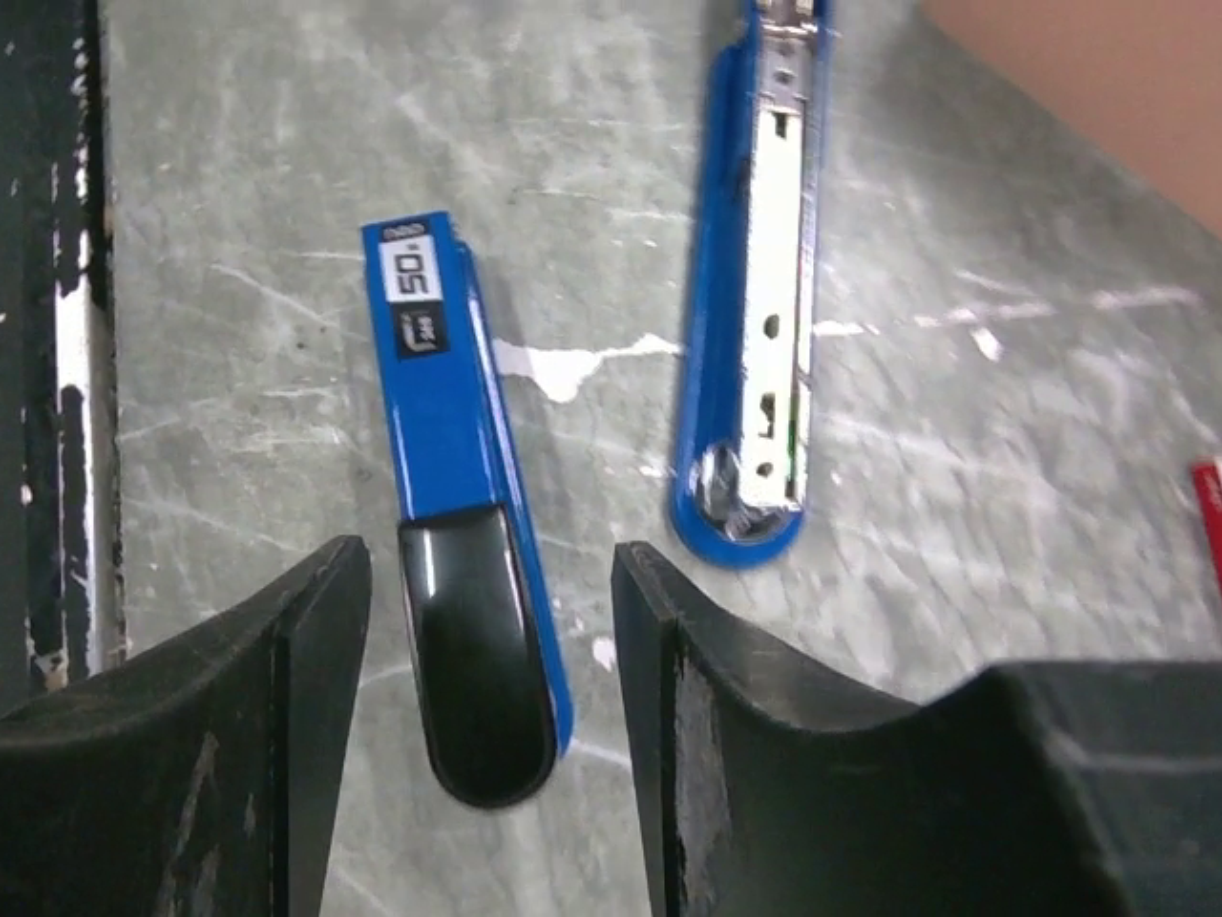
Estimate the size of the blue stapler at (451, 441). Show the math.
Physical span ≈ 14.1 cm
Opposite edges: (414, 215), (512, 803)
Span in pixels = √((512 - 414)² + (803 - 215)²) = 596 px
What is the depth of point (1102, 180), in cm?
24.5
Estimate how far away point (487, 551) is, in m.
0.18
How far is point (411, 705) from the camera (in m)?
0.23
